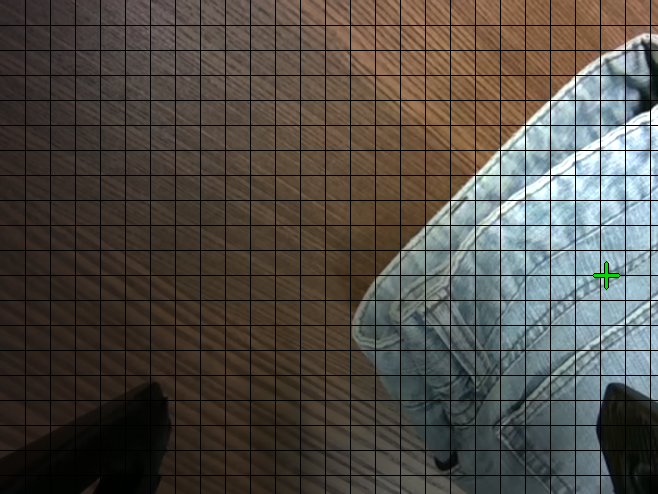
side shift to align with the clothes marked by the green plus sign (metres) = 0.106 right
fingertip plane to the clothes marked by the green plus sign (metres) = 0.115
